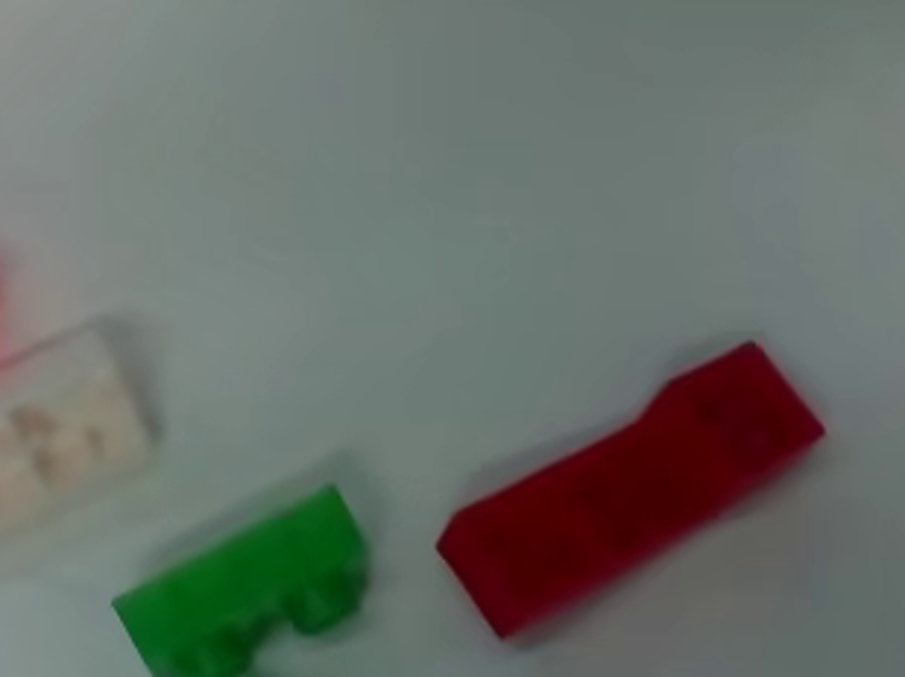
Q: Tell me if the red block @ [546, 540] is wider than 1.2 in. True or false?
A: False.
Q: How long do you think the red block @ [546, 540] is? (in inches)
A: About 2.0 in.
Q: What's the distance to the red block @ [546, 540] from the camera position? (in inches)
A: About 8.8 in.
